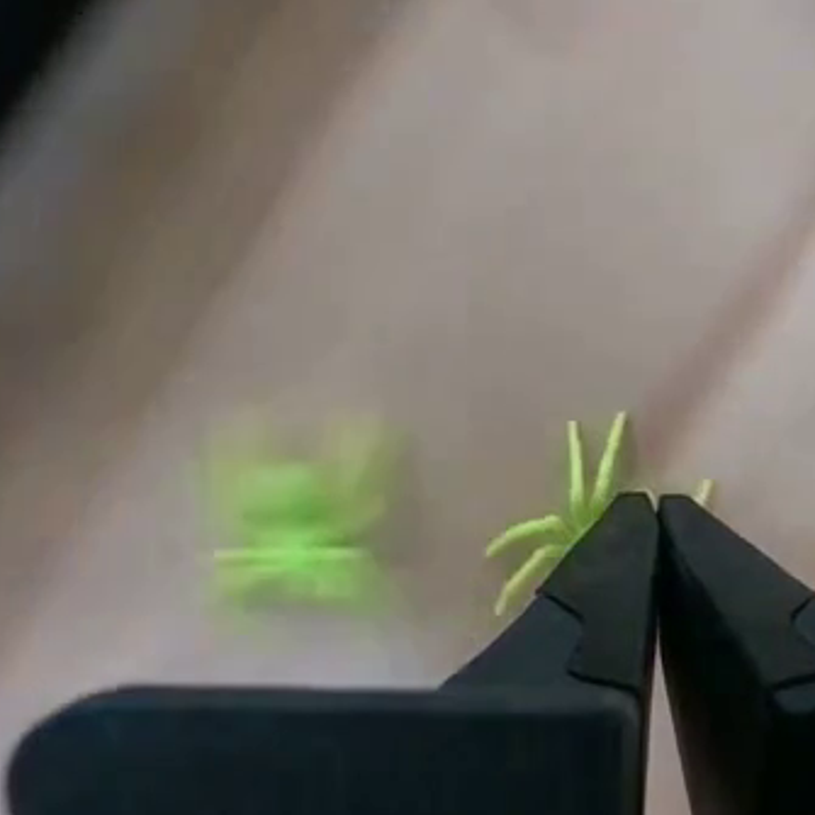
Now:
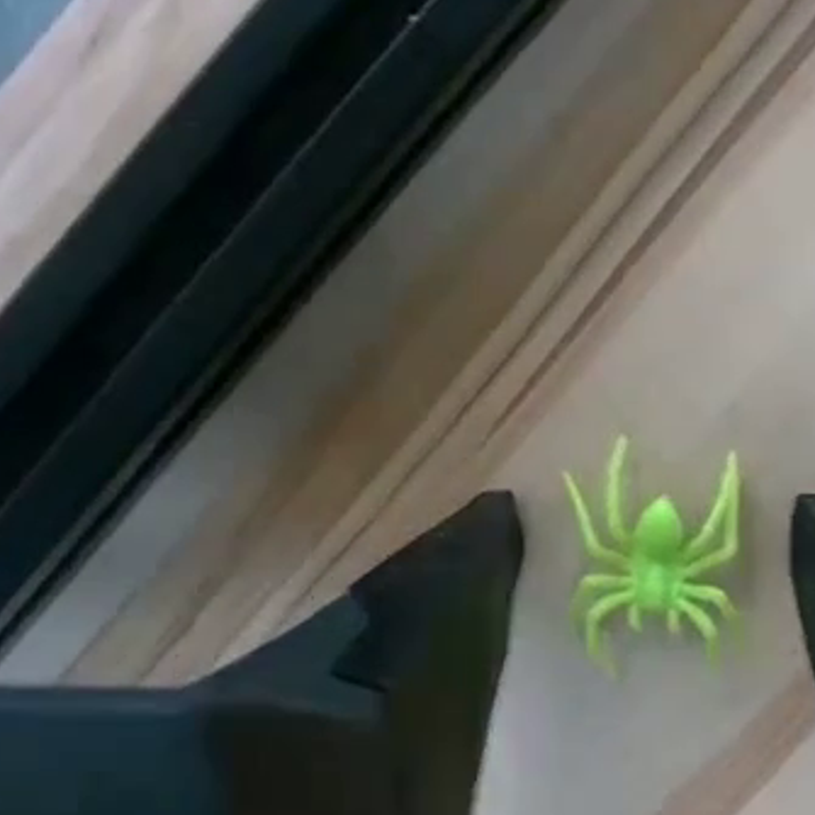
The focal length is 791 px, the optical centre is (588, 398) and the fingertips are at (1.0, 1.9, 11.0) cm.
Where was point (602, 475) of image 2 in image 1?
[234, 451]
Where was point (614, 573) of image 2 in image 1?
[250, 545]
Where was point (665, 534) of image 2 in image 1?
[301, 499]
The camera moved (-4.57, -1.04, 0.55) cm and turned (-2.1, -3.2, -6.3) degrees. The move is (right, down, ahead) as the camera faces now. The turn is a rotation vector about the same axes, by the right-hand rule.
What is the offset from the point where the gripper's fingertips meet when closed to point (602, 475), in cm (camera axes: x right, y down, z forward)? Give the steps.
Match in image 1: (234, 451)
Lens distortion: small
With the camera's turn undone = (234, 451) rotated by (2.1, 3.2, 6.3) degrees = (284, 385)
Shift in x = 284 - 602 = -318 px
Pixels from centre = 284 - 588 = -304 px
Depth = (focal length · move right - pixels from centre · move ahead) / shift = (791 · (-4.57) - (-304) · 0.55) / (-318) = (-3614.87 - (-167.2)) / (-318) = -3447.67 / (-318) = 10.8 cm
Right of the camera = (x - centre x) · depth / focal length = (602 - 588) · 10.8 / 791 = 0.2 cm
Down from the camera = (y - centre y) · depth / focal length = (475 - 398) · 10.8 / 791 = 1.1 cm
From the fingertips = (right, down, depth) - fingertips = (0.2, 1.1, 10.8) - (1.0, 1.9, 11.0) = (-0.8, -0.8, -0.2) cm
Is that point where the fingertips would close? yes
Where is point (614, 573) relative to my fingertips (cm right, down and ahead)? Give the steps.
Match in image 1: (250, 545)
Lens distortion: small
With the camera's turn undone = (250, 545) rotated by (2.1, 3.2, 6.3) degrees = (291, 478)
Shift in x = 291 - 614 = -323 px
Pixels from centre = 291 - 588 = -297 px
Depth = (focal length · move right - pixels from centre · move ahead) / shift = (791 · (-4.57) - (-297) · 0.55) / (-323) = (-3614.87 - (-163.35)) / (-323) = -3451.52 / (-323) = 10.7 cm
Right of the camera = (x - centre x) · depth / focal length = (614 - 588) · 10.7 / 791 = 0.4 cm
Down from the camera = (y - centre y) · depth / focal length = (573 - 398) · 10.7 / 791 = 2.4 cm
From the fingertips = (right, down, depth) - fingertips = (0.4, 2.4, 10.7) - (1.0, 1.9, 11.0) = (-0.6, 0.5, -0.3) cm
Is that point where the fingertips would close? yes
